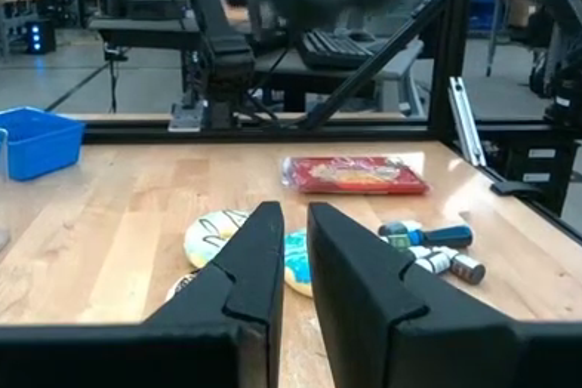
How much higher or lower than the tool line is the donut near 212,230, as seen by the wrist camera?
Moving 18.7 cm down aligns it.
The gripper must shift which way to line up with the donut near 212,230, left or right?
From what I can see, left.
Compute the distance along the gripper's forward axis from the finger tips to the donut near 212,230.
About 30.2 cm, forward only.
